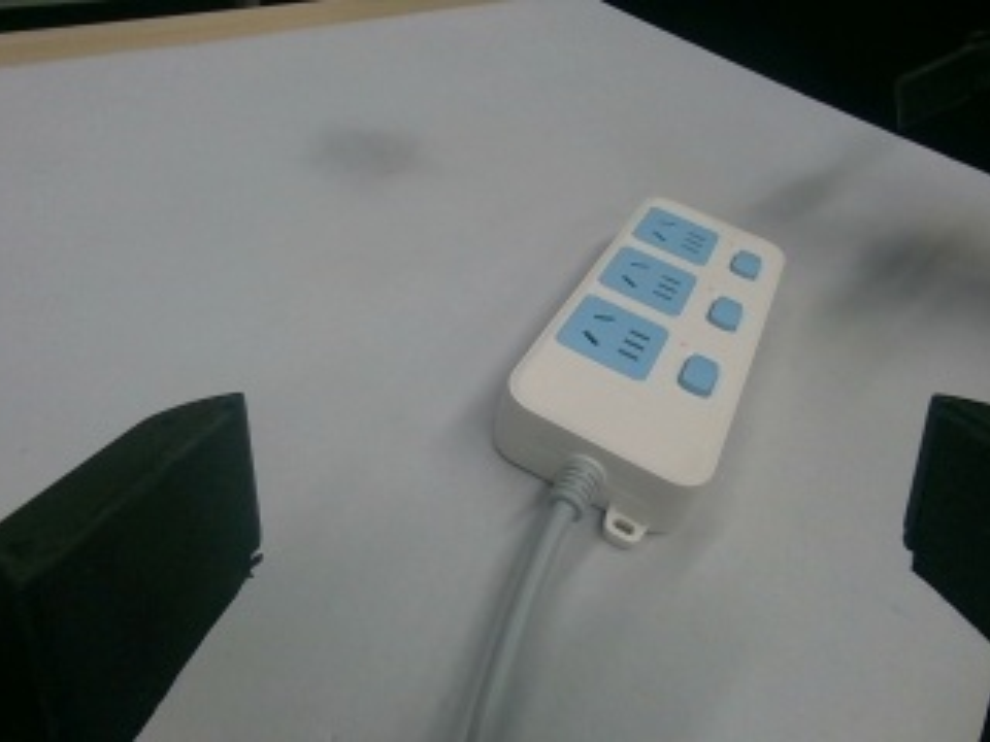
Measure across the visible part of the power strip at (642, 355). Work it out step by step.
Actual size ≈ 7.2 cm
Endpoints: (570, 300), (730, 422)
Apparent size = sqrt((730 - 570)^2 + (422 - 300)^2) = 201 px
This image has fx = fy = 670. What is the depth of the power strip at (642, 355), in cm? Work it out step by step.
Depth = focal length * actual size / apparent size = 670 * 7.2 / 201 = 24.0 cm
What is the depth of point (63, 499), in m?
0.06
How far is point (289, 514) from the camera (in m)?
0.20
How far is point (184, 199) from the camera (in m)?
0.30
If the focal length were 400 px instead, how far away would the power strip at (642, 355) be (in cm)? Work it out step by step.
Depth = focal length * actual size / apparent size = 400 * 7.2 / 201 = 14.3 cm
